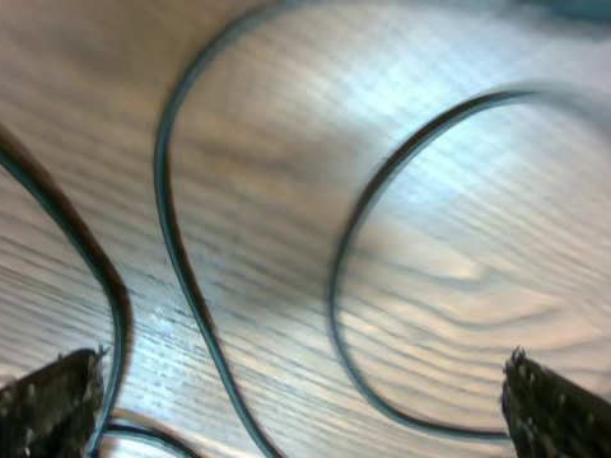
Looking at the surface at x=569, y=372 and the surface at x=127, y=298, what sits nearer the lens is the surface at x=127, y=298.
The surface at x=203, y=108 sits 131 millimetres from the camera.
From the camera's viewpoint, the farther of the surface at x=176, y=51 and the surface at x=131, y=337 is the surface at x=131, y=337.
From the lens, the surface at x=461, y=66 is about 131 millimetres away.
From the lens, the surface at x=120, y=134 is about 132 millimetres away.
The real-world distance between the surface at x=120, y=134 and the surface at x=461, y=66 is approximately 111 millimetres.
